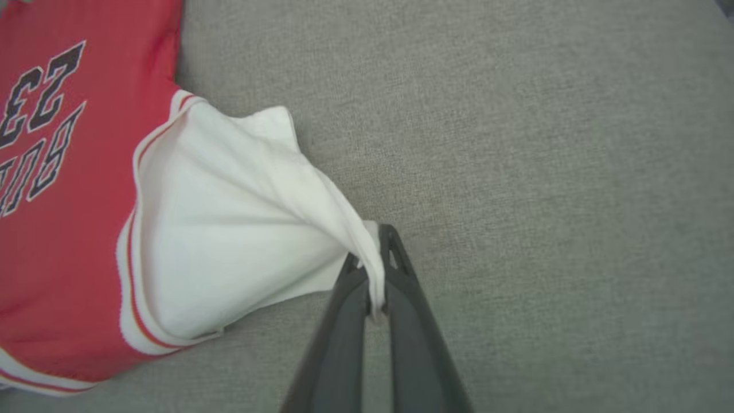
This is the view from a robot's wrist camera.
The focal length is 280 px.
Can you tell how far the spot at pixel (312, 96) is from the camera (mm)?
163 millimeters, roughly.
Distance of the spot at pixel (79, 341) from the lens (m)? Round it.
Estimated at 0.14 meters.
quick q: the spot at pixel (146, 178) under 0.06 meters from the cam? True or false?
False
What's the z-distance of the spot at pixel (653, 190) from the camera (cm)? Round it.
About 13 centimeters from the camera.
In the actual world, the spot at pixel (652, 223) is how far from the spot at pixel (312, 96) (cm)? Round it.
Close to 18 centimeters.
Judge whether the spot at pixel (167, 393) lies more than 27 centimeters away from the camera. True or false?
False
